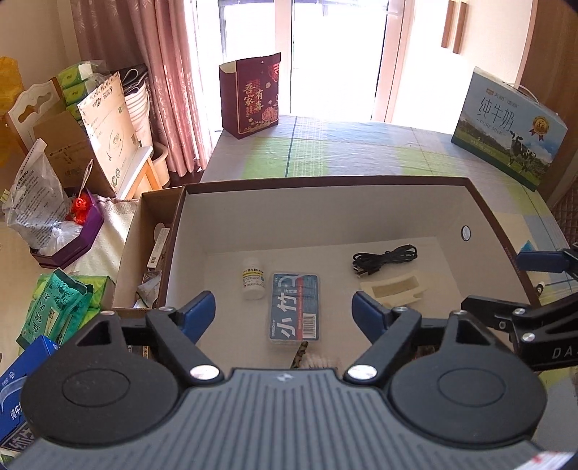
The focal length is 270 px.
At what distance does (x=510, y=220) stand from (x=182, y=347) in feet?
1.871

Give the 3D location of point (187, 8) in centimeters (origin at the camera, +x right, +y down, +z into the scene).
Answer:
(-46.3, -106.6, 90.5)

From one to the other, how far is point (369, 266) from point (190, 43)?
134.3 centimetres

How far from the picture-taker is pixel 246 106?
0.462 metres

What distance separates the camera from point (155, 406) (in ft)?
0.145

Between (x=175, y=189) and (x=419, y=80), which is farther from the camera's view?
(x=419, y=80)

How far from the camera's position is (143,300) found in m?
0.513

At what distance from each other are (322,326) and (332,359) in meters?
0.039

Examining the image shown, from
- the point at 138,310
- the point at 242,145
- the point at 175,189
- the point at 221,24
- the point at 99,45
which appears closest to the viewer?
the point at 138,310

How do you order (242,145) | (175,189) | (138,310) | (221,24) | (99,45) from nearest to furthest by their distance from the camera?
(138,310) < (242,145) < (175,189) < (99,45) < (221,24)

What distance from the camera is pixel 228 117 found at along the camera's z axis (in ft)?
1.626

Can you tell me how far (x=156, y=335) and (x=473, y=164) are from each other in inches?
26.14

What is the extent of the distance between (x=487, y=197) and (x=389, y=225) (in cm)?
29.5

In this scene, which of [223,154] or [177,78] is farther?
[177,78]

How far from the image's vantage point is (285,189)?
0.265 meters

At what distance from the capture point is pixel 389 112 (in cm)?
151.6

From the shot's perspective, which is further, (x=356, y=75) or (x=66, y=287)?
(x=356, y=75)

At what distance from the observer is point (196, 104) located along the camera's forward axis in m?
1.307

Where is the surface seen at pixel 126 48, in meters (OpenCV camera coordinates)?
(-0.870, -1.000, 1.046)

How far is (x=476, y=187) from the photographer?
443 mm

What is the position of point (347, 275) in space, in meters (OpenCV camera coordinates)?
(0.077, 0.055, 0.319)

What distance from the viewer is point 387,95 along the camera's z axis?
1440mm

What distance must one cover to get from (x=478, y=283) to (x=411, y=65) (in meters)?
1.267
